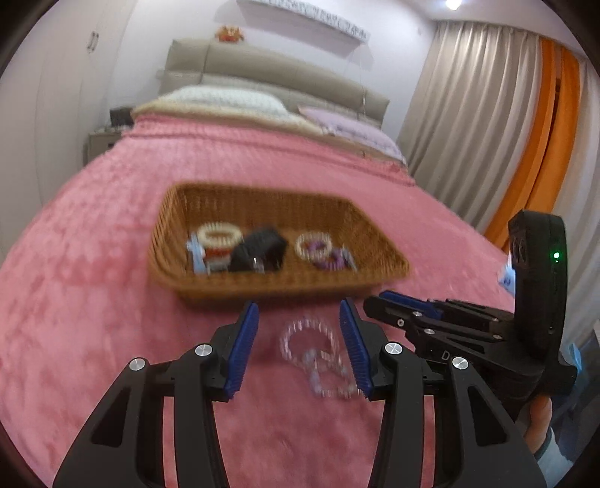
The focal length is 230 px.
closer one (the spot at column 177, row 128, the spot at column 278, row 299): the spot at column 278, row 299
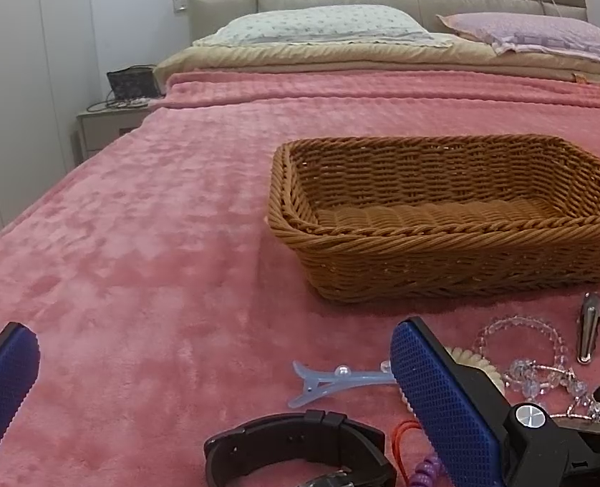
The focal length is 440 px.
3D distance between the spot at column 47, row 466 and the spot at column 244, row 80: 109 cm
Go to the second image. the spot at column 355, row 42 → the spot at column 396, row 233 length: 110 cm
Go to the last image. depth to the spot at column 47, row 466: 15 cm
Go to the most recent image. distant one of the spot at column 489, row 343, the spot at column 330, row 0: the spot at column 330, row 0
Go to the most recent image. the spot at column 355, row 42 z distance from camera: 117 cm
